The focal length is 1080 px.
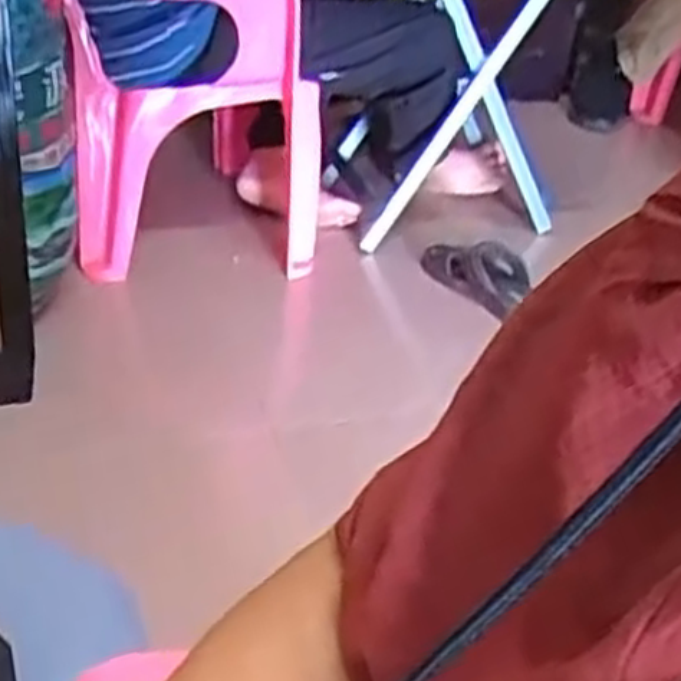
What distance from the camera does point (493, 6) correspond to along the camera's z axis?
1763mm

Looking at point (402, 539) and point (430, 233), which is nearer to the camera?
point (402, 539)

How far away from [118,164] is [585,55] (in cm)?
136.5

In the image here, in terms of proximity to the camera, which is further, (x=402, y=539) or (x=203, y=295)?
(x=203, y=295)

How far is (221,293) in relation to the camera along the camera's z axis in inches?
79.54

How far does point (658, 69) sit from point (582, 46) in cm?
21.8

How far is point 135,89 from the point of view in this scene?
1.638 m

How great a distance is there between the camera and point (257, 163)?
1.978 m

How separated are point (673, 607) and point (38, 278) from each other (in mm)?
1367

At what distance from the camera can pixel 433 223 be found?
6.698 feet

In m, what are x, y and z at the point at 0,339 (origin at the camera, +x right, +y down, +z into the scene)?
(-0.440, -0.001, 1.368)

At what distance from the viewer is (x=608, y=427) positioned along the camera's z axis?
0.887ft

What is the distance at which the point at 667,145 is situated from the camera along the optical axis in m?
2.642

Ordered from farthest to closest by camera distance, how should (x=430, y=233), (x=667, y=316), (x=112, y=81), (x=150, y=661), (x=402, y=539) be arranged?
(x=430, y=233) > (x=112, y=81) > (x=150, y=661) > (x=402, y=539) > (x=667, y=316)

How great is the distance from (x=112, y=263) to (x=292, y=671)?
57.63 inches

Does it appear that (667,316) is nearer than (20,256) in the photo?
Yes

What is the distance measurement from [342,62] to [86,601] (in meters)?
1.105

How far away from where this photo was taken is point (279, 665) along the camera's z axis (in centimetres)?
33.6

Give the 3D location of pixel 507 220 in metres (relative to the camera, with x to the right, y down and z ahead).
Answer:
(0.325, -0.235, 2.154)

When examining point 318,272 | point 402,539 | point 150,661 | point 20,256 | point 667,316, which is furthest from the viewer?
point 318,272

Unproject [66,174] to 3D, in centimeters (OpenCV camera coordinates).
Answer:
(-38.4, -23.3, 148.5)

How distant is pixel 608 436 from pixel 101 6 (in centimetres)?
139.8

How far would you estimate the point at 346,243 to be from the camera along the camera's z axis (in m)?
1.898
